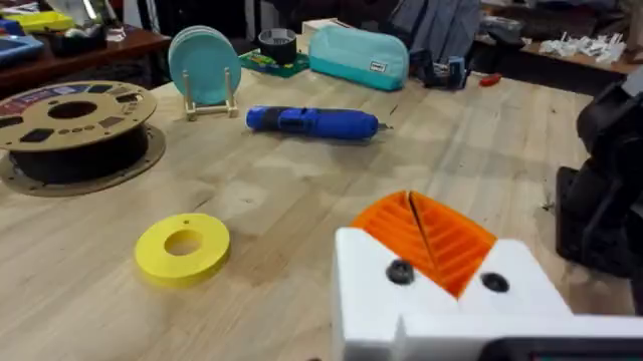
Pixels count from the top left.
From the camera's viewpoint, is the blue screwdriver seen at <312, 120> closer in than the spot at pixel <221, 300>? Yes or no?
No.
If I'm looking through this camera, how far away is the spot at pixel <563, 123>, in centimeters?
67.8 cm.
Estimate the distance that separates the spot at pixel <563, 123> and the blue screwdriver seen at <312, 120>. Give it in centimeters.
47.8 cm.
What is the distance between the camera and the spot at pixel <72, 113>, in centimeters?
48.7 cm.
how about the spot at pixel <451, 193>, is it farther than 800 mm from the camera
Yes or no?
No.
